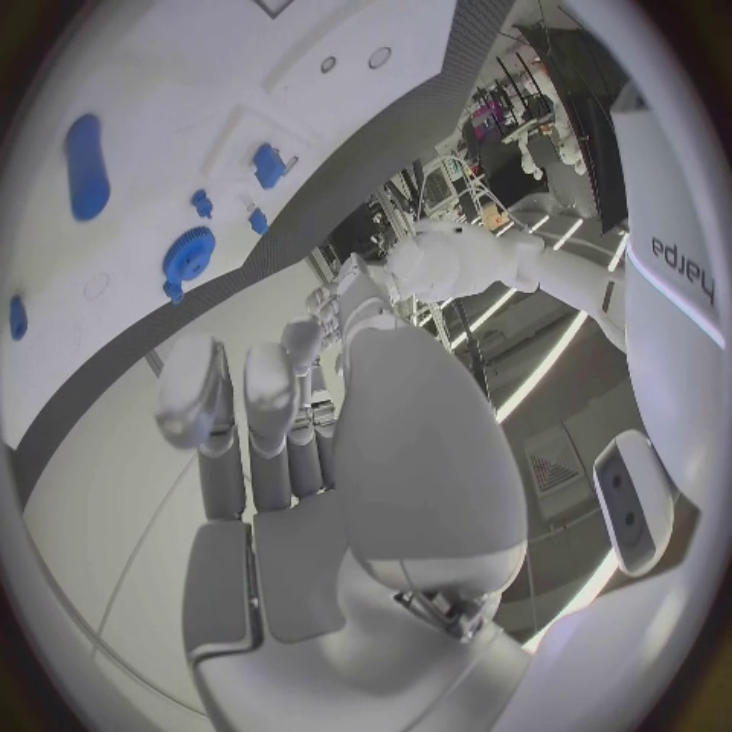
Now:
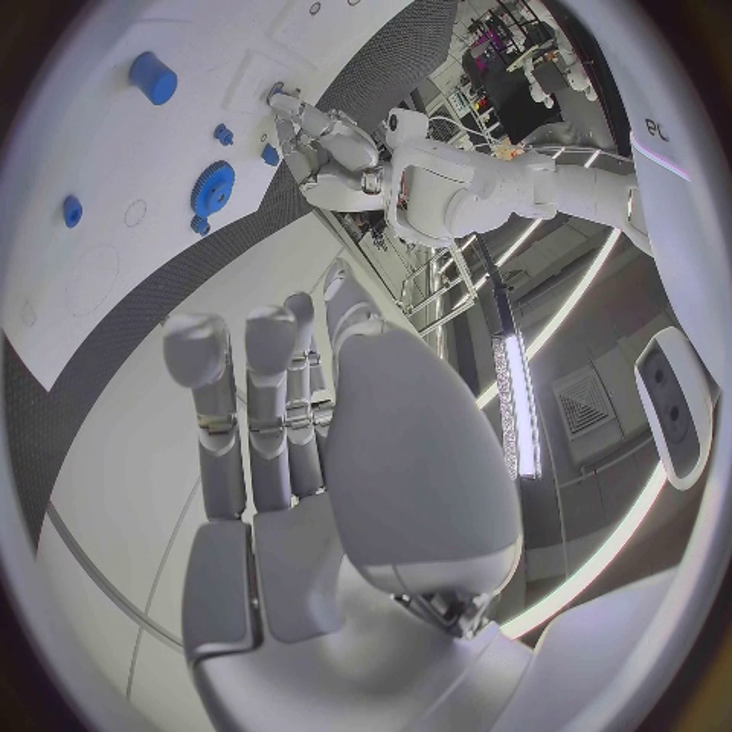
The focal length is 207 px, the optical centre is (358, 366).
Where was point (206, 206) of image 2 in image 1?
[180, 274]
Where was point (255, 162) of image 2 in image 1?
[239, 230]
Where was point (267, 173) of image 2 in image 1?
[253, 234]
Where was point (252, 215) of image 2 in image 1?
[234, 271]
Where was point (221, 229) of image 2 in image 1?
[199, 286]
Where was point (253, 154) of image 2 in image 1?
[238, 223]
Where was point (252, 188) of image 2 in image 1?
[235, 248]
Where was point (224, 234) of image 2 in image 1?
[202, 289]
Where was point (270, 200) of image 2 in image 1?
[255, 256]
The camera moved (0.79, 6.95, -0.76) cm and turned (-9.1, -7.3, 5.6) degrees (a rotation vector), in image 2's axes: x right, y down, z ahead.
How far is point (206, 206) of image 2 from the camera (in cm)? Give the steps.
In image 1: (180, 274)
Lens distortion: too large to triangulate
Estimated depth ≈ 17.8 cm
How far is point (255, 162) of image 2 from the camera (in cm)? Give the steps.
In image 1: (239, 230)
Lens distortion: too large to triangulate
Estimated depth ≈ 22.1 cm
